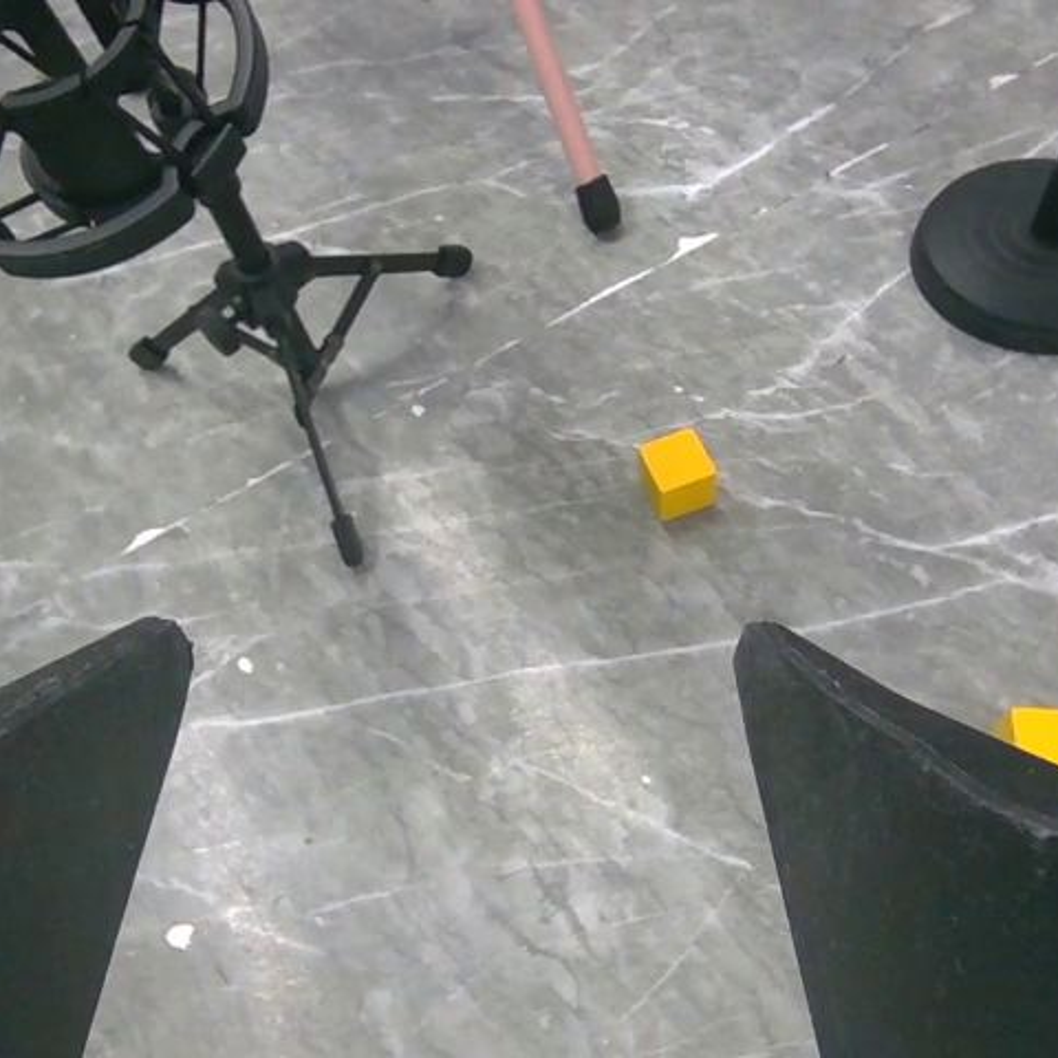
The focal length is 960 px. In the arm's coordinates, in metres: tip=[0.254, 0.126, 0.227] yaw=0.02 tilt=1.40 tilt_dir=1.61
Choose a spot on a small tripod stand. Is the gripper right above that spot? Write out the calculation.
Small tripod stand: pixel (210, 177)
Spot straight below the gripper: (577, 892)
Gap right in the image ≈ -0.062 m
Gap up in the image ≈ 0.127 m
Image right, in the arm's axes = (cos(yaw), sin(yaw)) = (cos(0.02), sin(0.02)) = (1.000, 0.020)
Image up, in the arm's axes = (-sin(yaw), cos(yaw)) = (-0.020, 1.000)
Move = gap right × image right + gap up × image up = -0.062 × (1.000, 0.020) + 0.127 × (-0.020, 1.000) = (-0.065, 0.126) m
Target = tip + move = (0.254, 0.126) + (-0.065, 0.126) = (0.189, 0.252) m
Length of the move = √((-0.065)² + 0.126²) = 0.142 m
Lined up (within 0.02 m)? 0.142 ≥ 0.02, so no
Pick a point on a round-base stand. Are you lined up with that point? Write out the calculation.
Round-base stand: pixel (1048, 298)
Spot straight below the gripper: (577, 892)
Gap right in the image ≈ 0.219 m
Gap up in the image ≈ 0.235 m
Image right, in the arm's axes = (cos(yaw), sin(yaw)) = (cos(0.02), sin(0.02)) = (1.000, 0.020)
Image up, in the arm's axes = (-sin(yaw), cos(yaw)) = (-0.020, 1.000)
Move = gap right × image right + gap up × image up = 0.219 × (1.000, 0.020) + 0.235 × (-0.020, 1.000) = (0.214, 0.239) m
Target = tip + move = (0.254, 0.126) + (0.214, 0.239) = (0.468, 0.365) m
Length of the move = √(0.214² + 0.239²) = 0.321 m
Lined up (within 0.02 m)? 0.321 ≥ 0.02, so no
